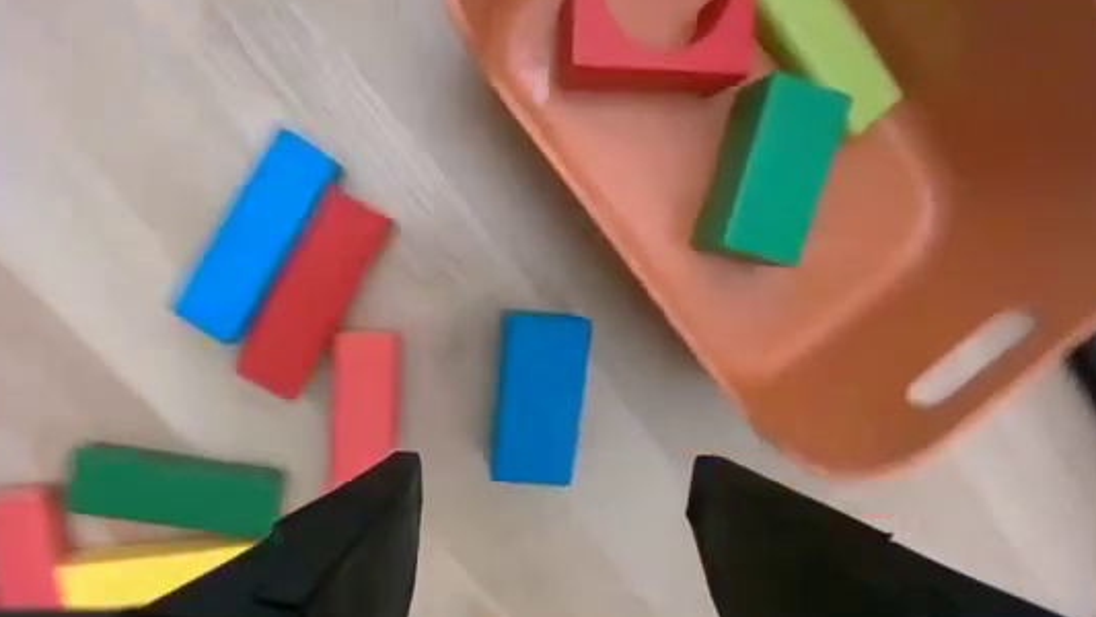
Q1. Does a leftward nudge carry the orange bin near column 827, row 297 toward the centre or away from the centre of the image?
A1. toward the centre

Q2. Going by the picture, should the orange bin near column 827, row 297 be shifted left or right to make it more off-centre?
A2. right

